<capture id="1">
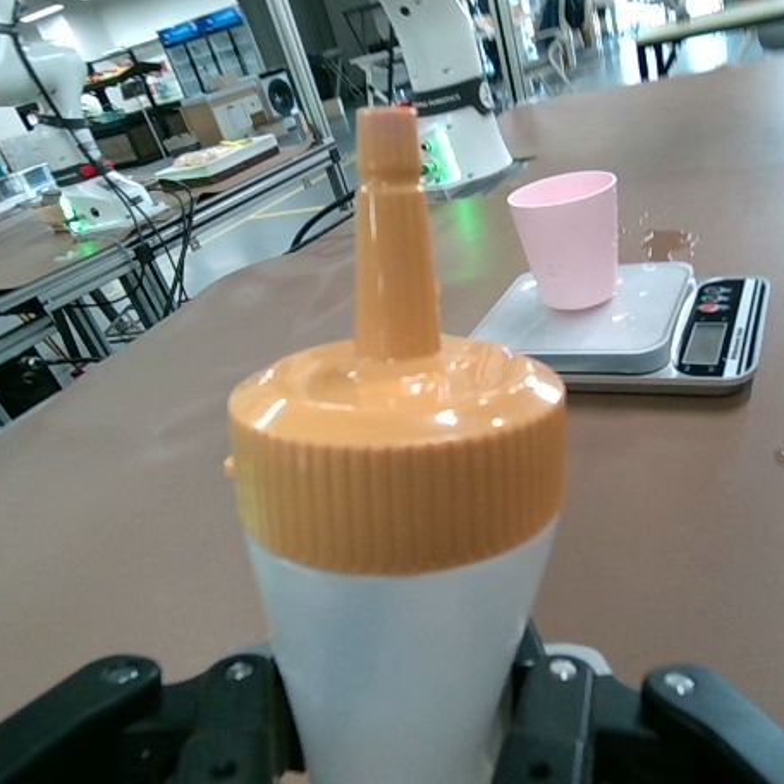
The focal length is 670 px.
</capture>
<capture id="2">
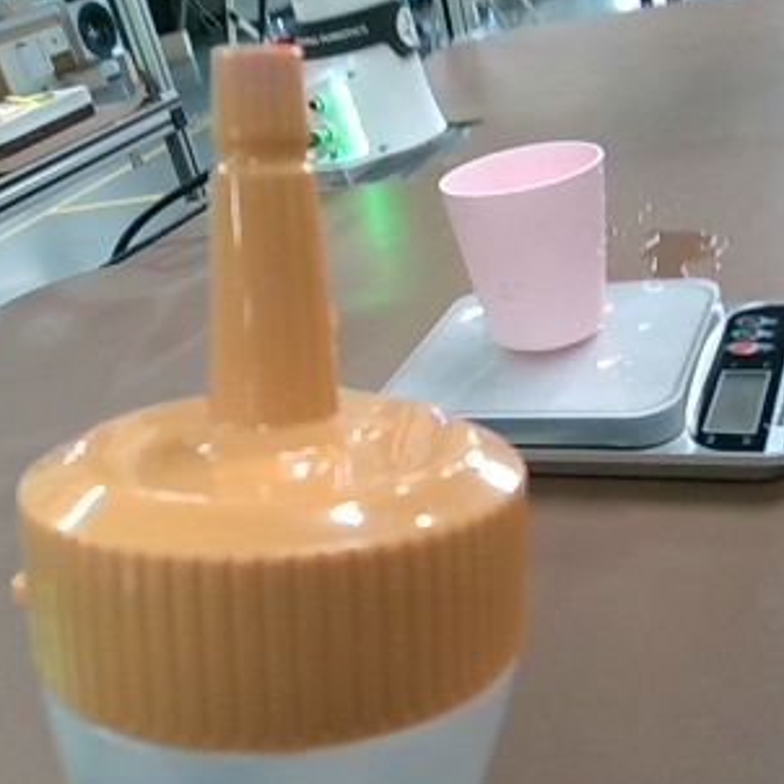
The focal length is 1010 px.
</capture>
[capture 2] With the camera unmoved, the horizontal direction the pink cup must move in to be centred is left.
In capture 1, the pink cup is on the right.
